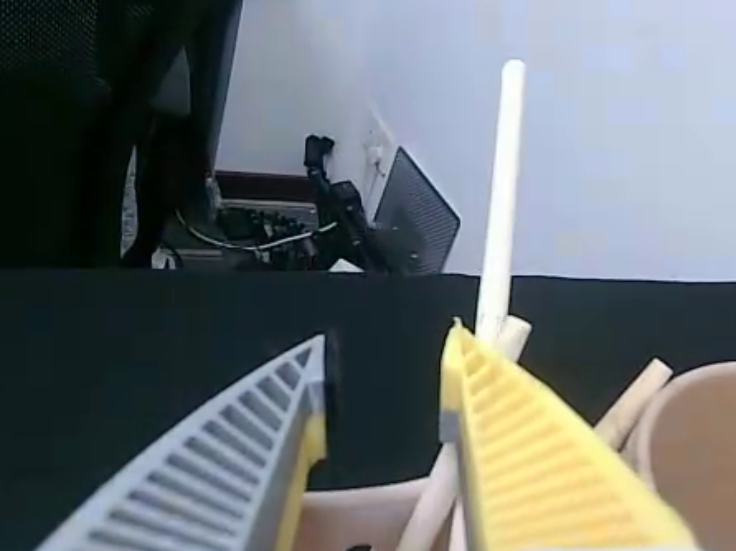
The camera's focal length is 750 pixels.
Estimate the real-world distance between pixel x=221, y=129 and pixel x=566, y=268. (Unit: centimetres) Digits only. 107.5
Let me check the distance from pixel x=720, y=144 to pixel x=646, y=137. (Unit: centimetres) Digits only. 11.2
From the camera, how far is pixel x=221, y=129 in centimetres? Digits only. 184.4
Check whether pixel x=566, y=268 lies at a greater depth than pixel x=646, y=137. yes
So how far away from us is pixel x=720, y=144 in this picture in centimetres? Digits only. 81.7
Depth ordering question: pixel x=253, y=226 in front of pixel x=84, y=385 relative to the camera? no
What is the direct line distance between pixel x=84, y=385 and pixel x=571, y=66 in centimetres? Digits only. 88.4
